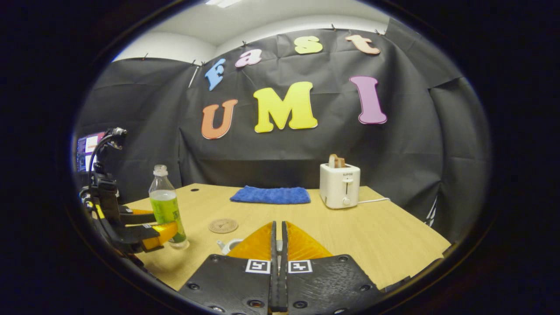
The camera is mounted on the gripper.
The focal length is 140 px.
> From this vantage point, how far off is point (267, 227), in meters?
Roughly 0.128 meters.
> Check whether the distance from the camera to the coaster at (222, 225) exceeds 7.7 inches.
Yes.
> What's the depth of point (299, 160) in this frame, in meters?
Somewhere near 0.713 meters.
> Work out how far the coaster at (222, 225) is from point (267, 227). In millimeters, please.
Looks like 311 millimeters.
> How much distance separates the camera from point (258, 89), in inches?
Close to 31.2 inches.
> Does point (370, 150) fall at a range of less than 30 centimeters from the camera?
No.
